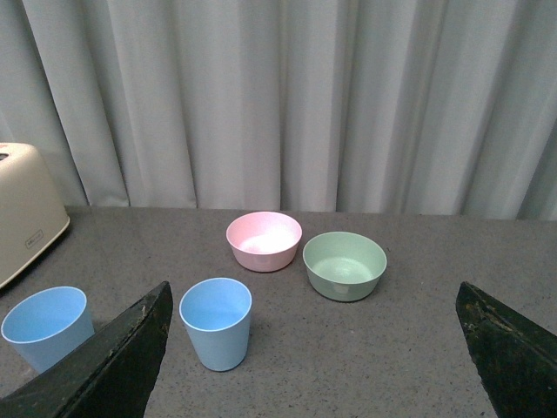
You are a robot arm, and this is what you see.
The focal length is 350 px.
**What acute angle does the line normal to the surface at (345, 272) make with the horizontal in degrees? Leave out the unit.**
78

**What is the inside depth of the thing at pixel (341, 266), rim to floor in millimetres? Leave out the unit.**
46

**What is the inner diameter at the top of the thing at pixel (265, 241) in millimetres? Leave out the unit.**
115

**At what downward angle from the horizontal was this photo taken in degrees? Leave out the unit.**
29

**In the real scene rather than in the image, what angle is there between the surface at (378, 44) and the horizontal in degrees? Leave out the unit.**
86

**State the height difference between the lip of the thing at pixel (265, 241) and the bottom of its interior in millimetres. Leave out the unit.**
45

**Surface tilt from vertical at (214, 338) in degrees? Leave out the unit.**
7

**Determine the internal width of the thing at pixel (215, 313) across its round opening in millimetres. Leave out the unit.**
73

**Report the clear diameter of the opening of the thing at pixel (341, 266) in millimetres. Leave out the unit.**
113

